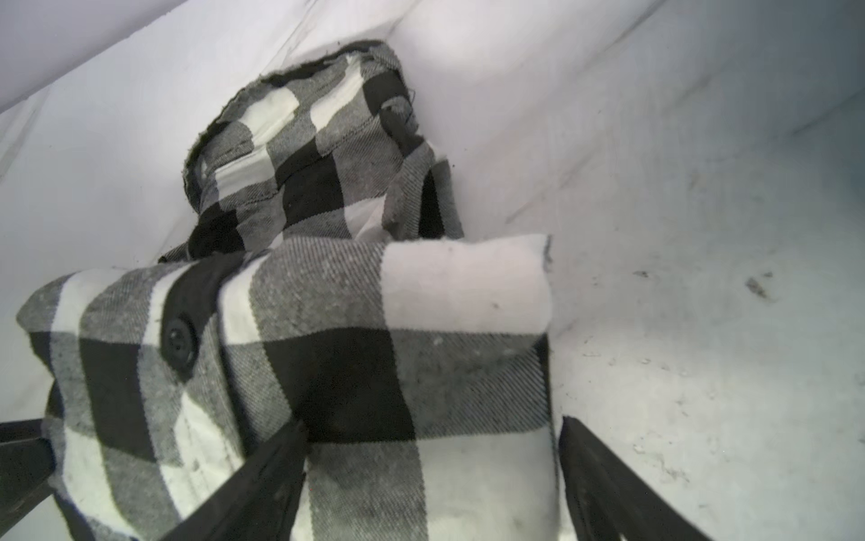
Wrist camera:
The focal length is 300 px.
What direction, left or right, puts the gripper in line with the cloth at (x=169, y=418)?
Left.
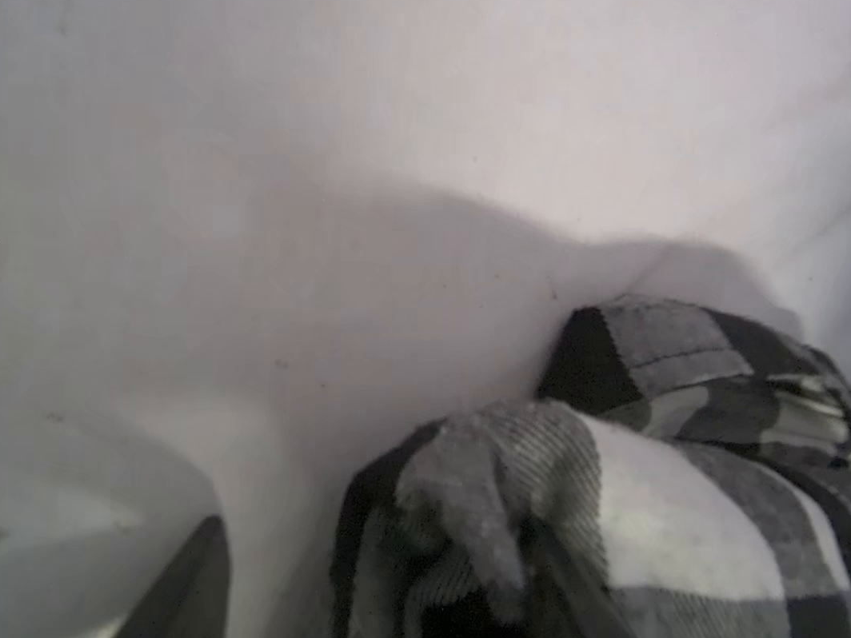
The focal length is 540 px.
What direction, left or right, puts the gripper in line with the cloth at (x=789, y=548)?
Right.
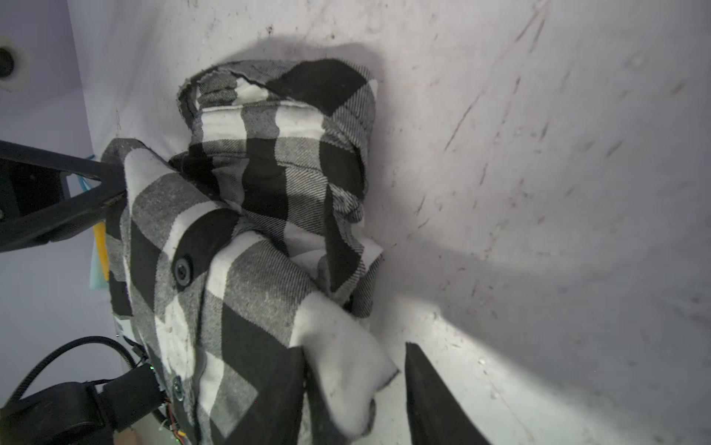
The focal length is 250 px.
What direction, left or right, puts the gripper in line with the cloth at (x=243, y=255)?
Left.
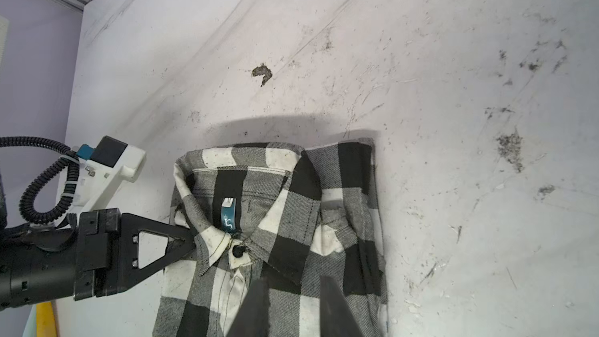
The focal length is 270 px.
What direction, left or right, puts the gripper in line with the black-and-white check shirt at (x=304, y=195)?
Right.
